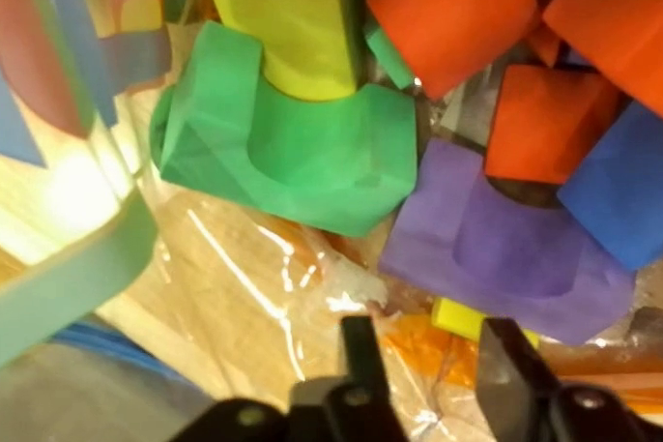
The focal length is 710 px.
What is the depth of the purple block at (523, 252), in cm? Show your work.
True size ≈ 7.9 cm
Edges: (406, 202), (631, 299)
Size in pixels = √((631 − 406)² + (299 − 202)²) = 245 px
Depth = focal length × true size / size in pixels = 710 × 7.9 / 245 = 22.9 cm
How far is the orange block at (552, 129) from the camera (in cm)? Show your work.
True size ≈ 3.4 cm
Edges: (546, 182), (559, 70)
Size in pixels = √((559 − 546)² + (182 − 70)²) = 113 px
Depth = focal length × true size / size in pixels = 710 × 3.4 / 113 = 21.4 cm
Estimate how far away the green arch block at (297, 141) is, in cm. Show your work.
True size ≈ 8.3 cm
Edges: (169, 93), (414, 185)
Size in pixels = √((414 − 169)² + (185 − 93)²) = 262 px
Depth = focal length × true size / size in pixels = 710 × 8.3 / 262 = 22.5 cm
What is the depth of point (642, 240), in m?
0.209
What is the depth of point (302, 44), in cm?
21.4
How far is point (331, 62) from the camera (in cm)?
21.7
